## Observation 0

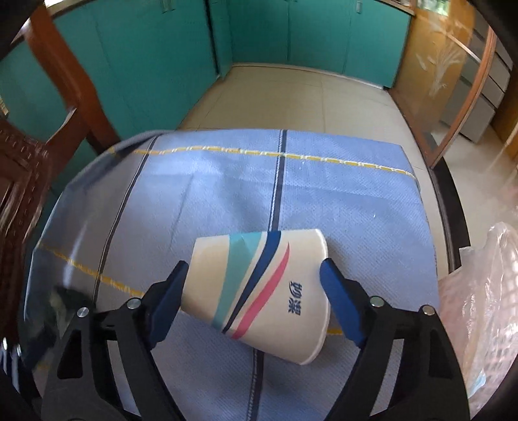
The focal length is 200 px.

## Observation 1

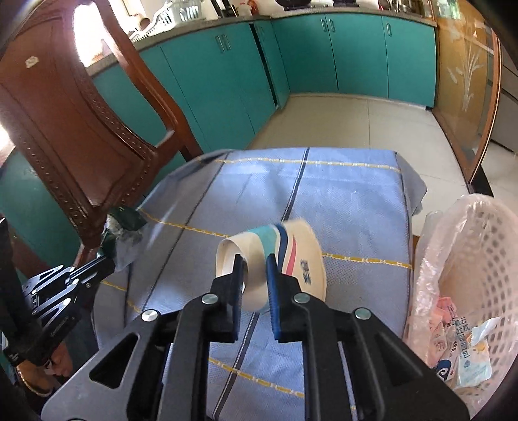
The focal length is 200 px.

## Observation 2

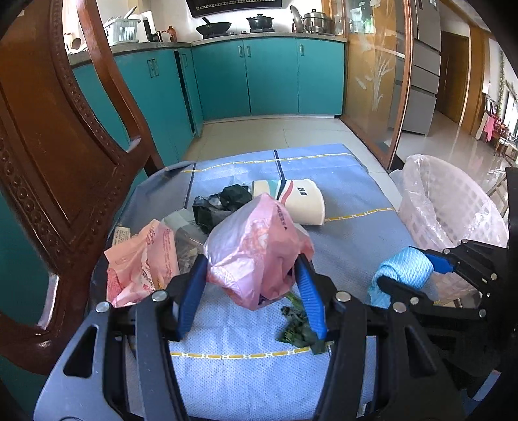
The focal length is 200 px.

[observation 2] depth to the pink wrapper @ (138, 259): 16.5 cm
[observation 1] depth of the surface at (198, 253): 26.4 cm
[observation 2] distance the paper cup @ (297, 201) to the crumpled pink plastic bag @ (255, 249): 15.3 cm
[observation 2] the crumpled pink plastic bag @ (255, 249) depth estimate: 9.1 cm
